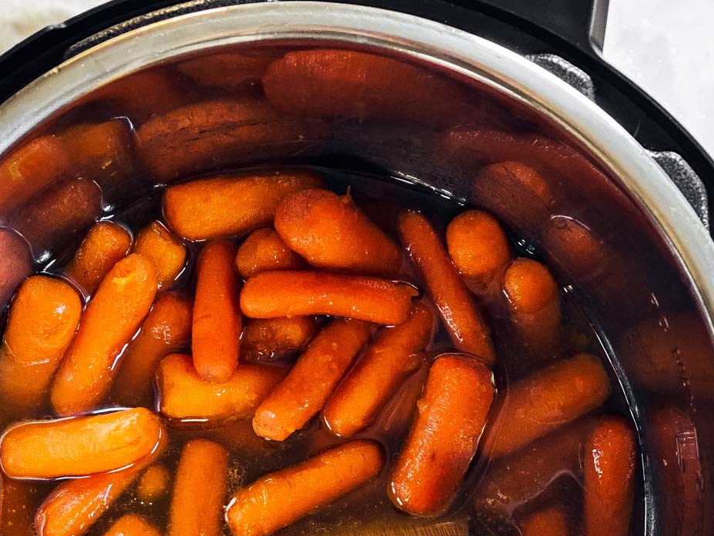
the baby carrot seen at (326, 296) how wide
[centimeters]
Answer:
About 1.3 centimeters, judging by the image.
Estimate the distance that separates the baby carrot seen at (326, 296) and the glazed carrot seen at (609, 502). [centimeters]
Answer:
That's roughly 10.4 centimeters.
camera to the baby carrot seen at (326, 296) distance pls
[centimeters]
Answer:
The depth is 46.7 centimeters.
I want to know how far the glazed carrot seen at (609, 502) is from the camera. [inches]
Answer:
It's roughly 18.8 inches from the lens.
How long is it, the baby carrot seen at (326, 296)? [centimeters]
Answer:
4.9 centimeters or so.
